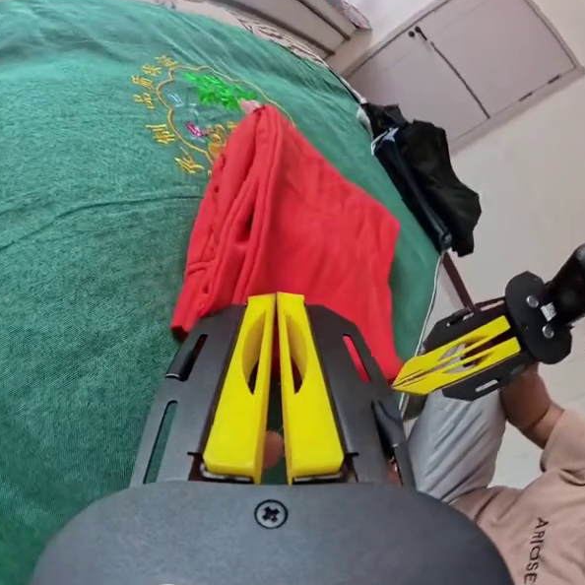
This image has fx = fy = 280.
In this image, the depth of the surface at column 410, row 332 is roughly 51.6 cm.
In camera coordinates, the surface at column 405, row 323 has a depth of 51.6 cm.
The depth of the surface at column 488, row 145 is 233.1 cm.
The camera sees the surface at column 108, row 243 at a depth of 20.0 cm.
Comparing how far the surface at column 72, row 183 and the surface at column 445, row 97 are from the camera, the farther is the surface at column 445, row 97.
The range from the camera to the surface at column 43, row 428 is 12.0 cm.
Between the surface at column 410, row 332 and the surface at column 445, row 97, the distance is 310.5 cm.
